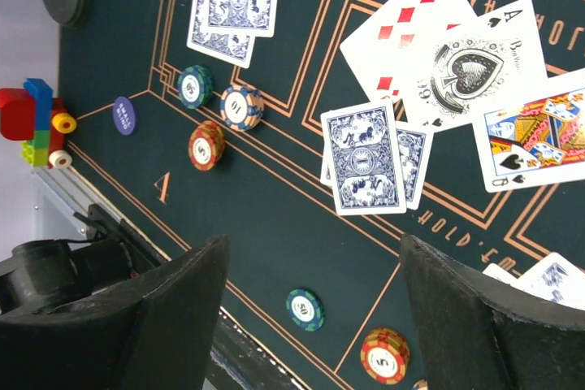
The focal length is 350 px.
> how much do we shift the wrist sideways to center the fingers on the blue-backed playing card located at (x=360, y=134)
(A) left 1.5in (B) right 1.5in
B
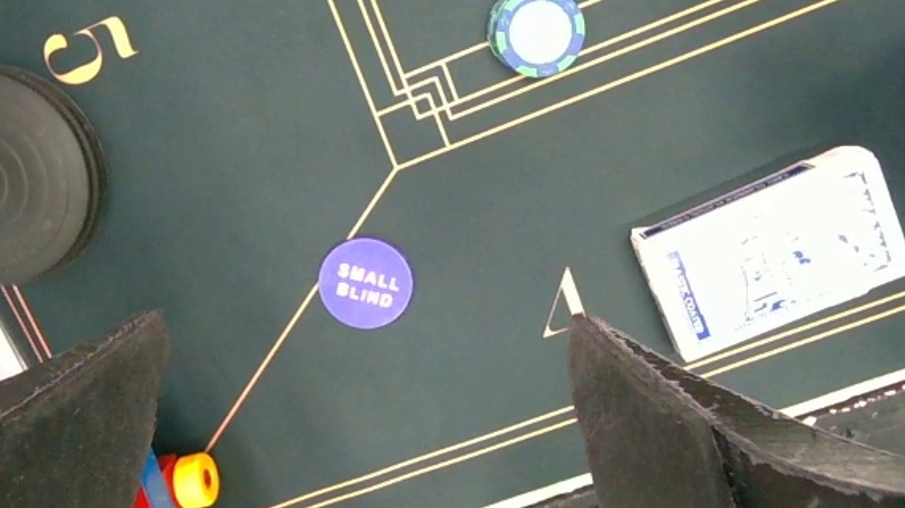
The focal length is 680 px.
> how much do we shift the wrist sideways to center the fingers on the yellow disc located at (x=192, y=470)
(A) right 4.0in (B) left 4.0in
B
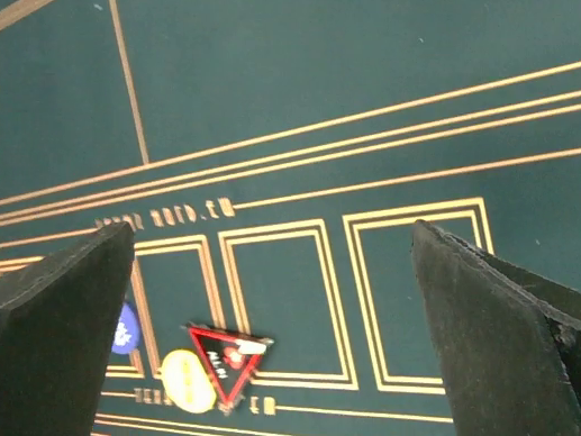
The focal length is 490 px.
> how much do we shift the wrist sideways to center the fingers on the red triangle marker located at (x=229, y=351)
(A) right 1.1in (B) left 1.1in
B
